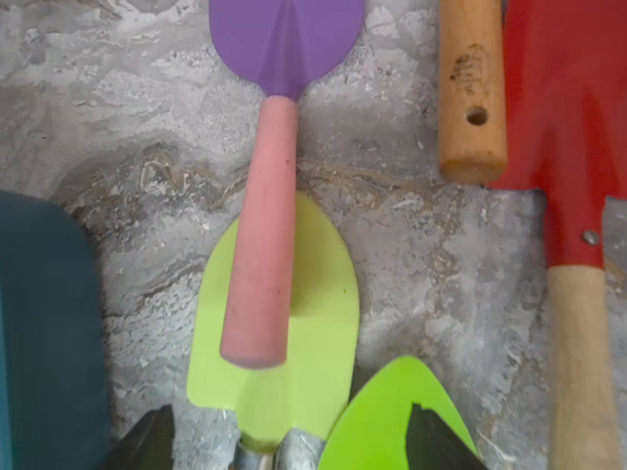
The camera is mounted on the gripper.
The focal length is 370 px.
Wider than 0.9 centimeters? I mean the pink handle at column 261, row 278. Answer yes or no.
yes

I want to know how far the shovel at column 610, row 4 is from the camera.
about 13.8 centimeters

What is the real-world size of the pink handle at column 261, row 278 at its longest?
about 10.3 centimeters

How far into the scene is the pink handle at column 261, row 278, counting from the camera?
about 14.0 centimeters

